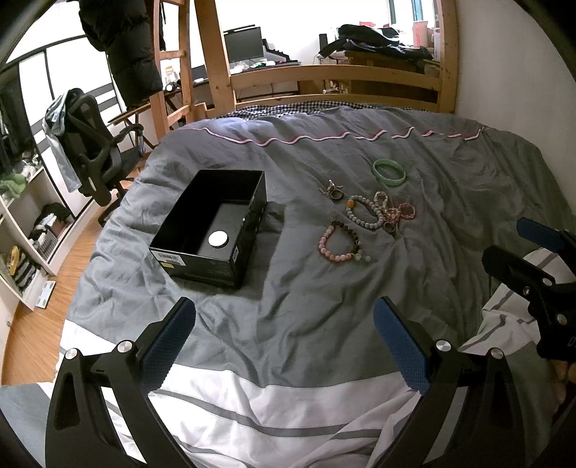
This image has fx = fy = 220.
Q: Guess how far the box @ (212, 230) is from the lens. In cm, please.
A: 34.3
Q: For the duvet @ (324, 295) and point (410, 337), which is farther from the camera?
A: duvet @ (324, 295)
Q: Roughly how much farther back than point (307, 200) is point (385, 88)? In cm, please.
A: 42.0
